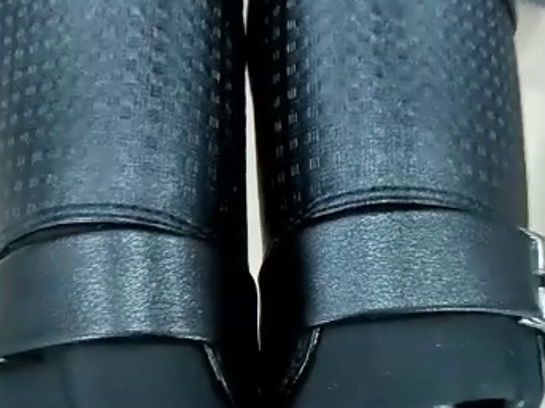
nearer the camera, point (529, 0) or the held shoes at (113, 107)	The held shoes at (113, 107).
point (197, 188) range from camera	0.118 metres.
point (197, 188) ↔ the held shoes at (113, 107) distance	0.024 metres.
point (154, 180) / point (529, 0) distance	0.328 metres.
